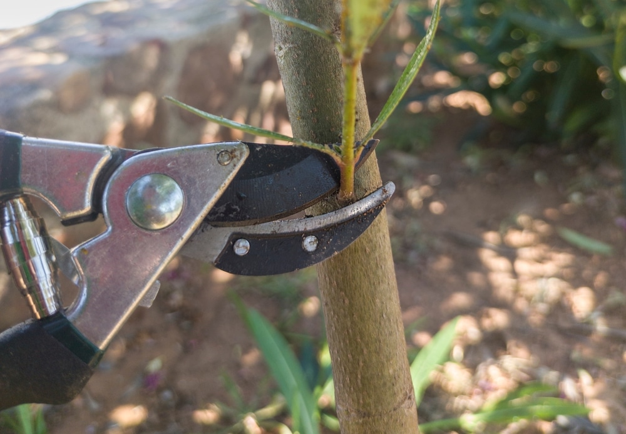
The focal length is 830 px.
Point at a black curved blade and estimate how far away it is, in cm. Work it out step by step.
Location: (285, 238)
Edges: (182, 253), (392, 193)
Apparent size = sqrt((392 - 182)^2 + (253 - 193)^2) = 218 px
Physical size: about 5.8 cm
Depth = focal length * physical size / apparent size = 830 * 5.8 / 218 = 22.1 cm
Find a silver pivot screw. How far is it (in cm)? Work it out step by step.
Location: (154, 201)
Edges: (128, 214), (181, 189)
Apparent size = sqrt((181 - 128)^2 + (214 - 189)^2) = 59 px
Physical size: about 1.6 cm
Depth = focal length * physical size / apparent size = 830 * 1.6 / 59 = 22.5 cm
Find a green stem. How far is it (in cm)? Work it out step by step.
Location: (348, 130)
Edges: (345, 201), (350, 59)
Apparent size = sqrt((350 - 345)^2 + (201 - 59)^2) = 142 px
Physical size: about 3.2 cm
Depth = focal length * physical size / apparent size = 830 * 3.2 / 142 = 18.7 cm
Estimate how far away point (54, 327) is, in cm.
22.7
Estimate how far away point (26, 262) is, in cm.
23.1
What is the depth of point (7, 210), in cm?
23.0
